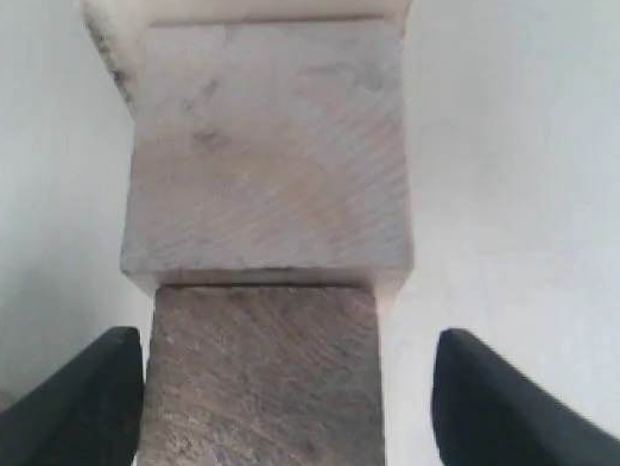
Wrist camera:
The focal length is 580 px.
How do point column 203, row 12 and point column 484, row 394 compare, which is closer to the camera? Point column 484, row 394.
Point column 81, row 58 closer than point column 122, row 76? No.
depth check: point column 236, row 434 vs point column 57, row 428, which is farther Point column 236, row 434.
